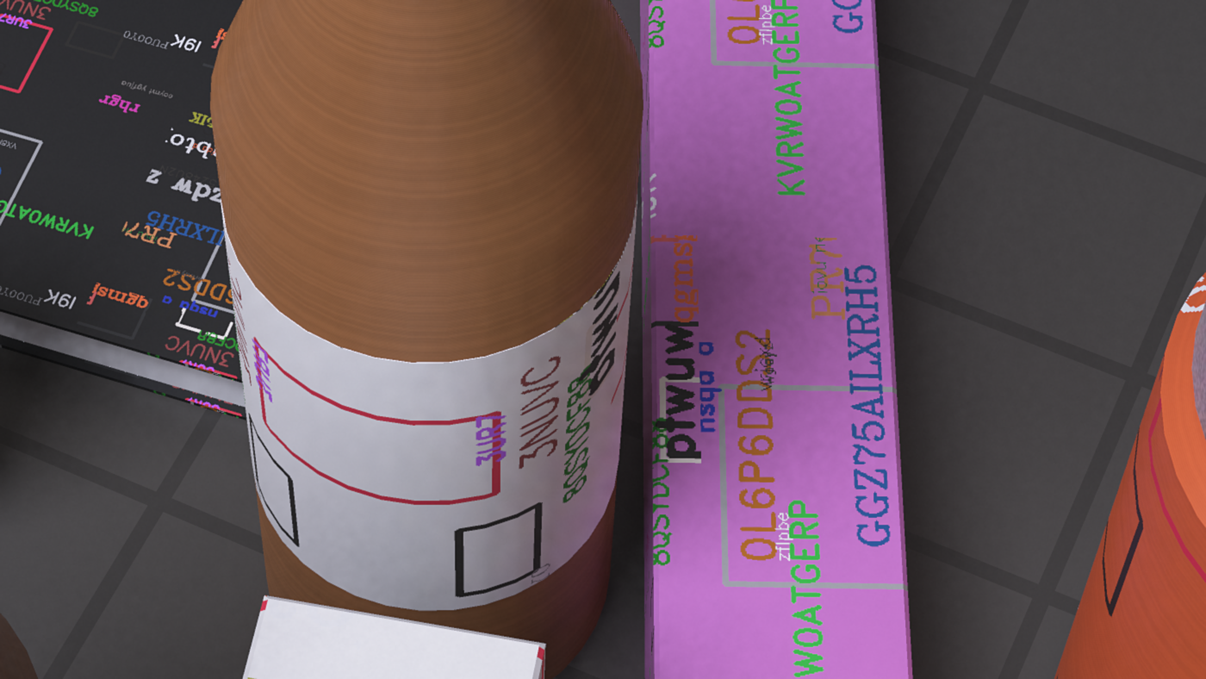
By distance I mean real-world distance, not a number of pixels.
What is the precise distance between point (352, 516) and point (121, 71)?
5.60 inches

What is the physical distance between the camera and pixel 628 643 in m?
0.56

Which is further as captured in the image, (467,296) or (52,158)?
(52,158)

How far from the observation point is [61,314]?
57.3 cm

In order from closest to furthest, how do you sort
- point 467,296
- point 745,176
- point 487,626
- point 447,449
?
point 467,296, point 447,449, point 487,626, point 745,176

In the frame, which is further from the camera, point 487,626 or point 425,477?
point 487,626

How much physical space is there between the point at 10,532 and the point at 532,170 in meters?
0.18

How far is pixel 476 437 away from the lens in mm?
471

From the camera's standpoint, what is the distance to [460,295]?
1.437ft

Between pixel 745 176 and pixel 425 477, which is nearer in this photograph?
pixel 425 477

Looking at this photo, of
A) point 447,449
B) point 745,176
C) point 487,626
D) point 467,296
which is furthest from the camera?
point 745,176

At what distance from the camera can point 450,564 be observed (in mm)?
502

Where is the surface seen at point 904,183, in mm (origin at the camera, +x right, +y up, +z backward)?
(57, 29, -611)

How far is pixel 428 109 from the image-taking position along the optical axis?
41.6cm

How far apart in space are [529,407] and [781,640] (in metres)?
0.07

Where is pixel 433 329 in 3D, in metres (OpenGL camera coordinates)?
(-0.023, 0.001, -0.445)

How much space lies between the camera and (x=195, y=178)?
0.59 meters

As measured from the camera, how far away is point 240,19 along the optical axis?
0.44 metres

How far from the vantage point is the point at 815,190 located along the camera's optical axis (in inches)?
22.34

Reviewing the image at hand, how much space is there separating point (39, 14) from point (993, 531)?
0.20 m

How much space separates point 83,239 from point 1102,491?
0.617ft

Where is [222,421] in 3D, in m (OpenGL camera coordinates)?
(-0.068, -0.015, -0.579)

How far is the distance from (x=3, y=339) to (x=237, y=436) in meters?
0.05
